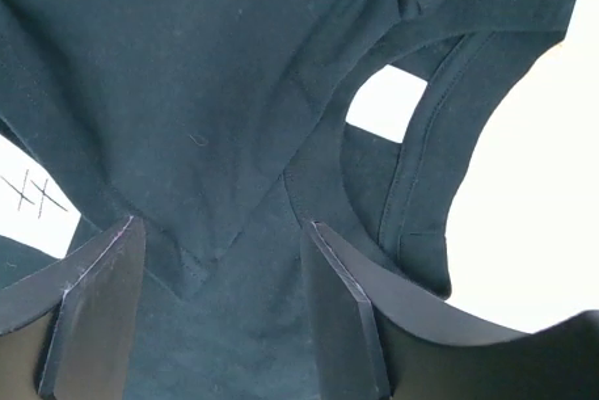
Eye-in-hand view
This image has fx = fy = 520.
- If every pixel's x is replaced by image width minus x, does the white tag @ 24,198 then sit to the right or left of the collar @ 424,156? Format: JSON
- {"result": "right"}
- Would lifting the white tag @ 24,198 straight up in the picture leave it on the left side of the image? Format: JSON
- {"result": "yes"}
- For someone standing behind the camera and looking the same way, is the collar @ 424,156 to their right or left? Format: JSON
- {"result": "right"}
